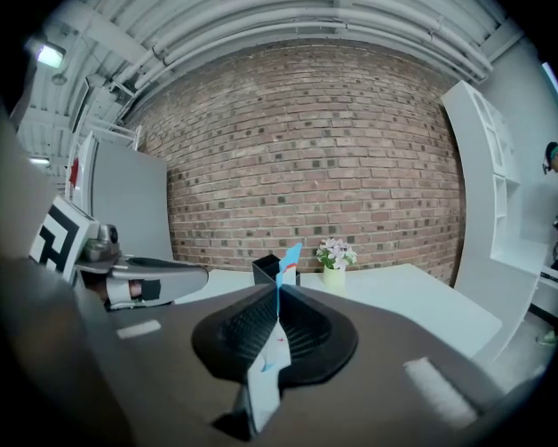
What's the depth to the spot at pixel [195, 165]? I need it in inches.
Maybe 29.6 in.
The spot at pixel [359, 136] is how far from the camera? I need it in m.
The camera is 0.576 m from the spot at pixel [359, 136].
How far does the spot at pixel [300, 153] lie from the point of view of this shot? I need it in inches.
It's about 25.3 in away.
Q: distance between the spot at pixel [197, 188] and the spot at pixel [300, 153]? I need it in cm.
Best guess: 66.1 cm.
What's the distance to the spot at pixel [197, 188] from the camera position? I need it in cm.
About 76.7 cm.
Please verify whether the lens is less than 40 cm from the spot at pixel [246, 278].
Nope.
